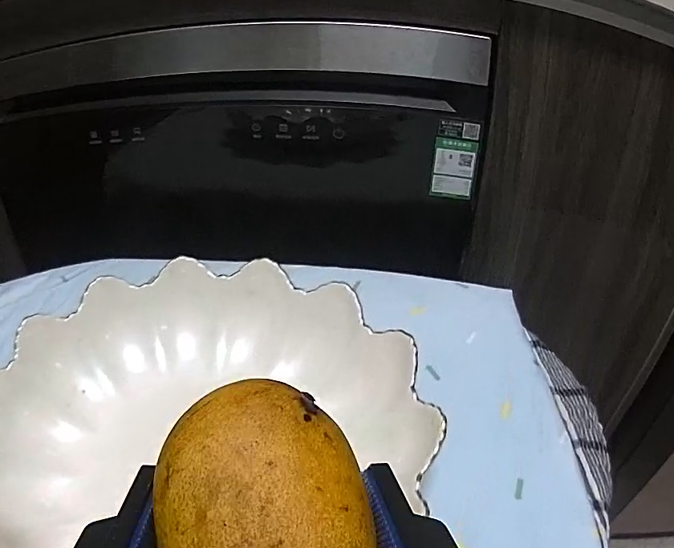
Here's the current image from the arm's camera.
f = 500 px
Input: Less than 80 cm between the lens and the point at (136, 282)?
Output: Yes
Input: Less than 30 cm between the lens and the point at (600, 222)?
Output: No
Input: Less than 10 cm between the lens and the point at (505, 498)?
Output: No
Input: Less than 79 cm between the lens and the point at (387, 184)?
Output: Yes
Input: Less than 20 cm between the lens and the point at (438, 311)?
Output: No
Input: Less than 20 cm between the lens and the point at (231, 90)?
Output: No
